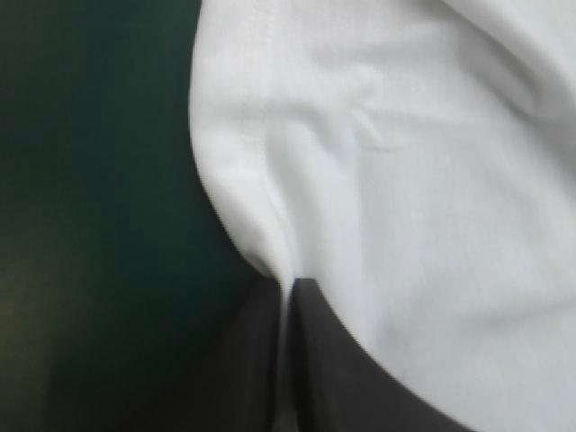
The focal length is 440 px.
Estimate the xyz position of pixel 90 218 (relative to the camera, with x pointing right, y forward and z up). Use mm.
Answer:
(-49, 114, -6)

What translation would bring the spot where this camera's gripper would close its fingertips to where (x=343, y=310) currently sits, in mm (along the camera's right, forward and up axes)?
(14, 1, 0)

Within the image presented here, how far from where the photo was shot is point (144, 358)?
0.373 ft

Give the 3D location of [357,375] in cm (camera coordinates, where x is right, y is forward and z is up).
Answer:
(1.2, 7.3, -3.0)

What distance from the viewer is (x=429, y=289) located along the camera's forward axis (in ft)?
0.41

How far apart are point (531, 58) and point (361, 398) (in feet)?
0.39

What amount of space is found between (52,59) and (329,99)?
7.4 cm

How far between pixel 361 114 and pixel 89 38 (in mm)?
77

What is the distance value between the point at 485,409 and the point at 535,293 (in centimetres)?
3.6

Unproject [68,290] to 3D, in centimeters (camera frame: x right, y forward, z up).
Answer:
(-5.4, 11.2, -2.4)

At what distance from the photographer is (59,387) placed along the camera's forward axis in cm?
11.0

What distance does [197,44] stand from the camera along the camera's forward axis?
12.2cm

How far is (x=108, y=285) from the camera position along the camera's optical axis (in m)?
0.11

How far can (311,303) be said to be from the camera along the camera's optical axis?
10.0cm

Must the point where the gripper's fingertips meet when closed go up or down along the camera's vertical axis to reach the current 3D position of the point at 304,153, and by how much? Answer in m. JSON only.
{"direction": "up", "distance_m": 0.043}

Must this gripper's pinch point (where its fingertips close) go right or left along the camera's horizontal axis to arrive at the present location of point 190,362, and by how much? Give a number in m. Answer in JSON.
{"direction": "left", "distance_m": 0.026}

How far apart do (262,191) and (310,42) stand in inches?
1.82

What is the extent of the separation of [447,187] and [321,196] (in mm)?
40

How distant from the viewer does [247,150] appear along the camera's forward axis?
12.3cm

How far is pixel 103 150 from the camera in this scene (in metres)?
0.12

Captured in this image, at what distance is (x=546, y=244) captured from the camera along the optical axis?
5.31 inches

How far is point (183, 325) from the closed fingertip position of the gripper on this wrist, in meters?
0.03
